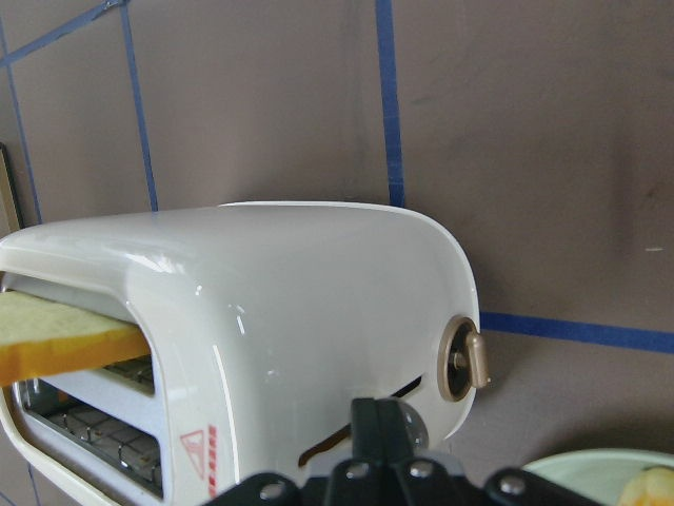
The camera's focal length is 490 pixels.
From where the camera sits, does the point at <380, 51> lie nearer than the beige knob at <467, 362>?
No.

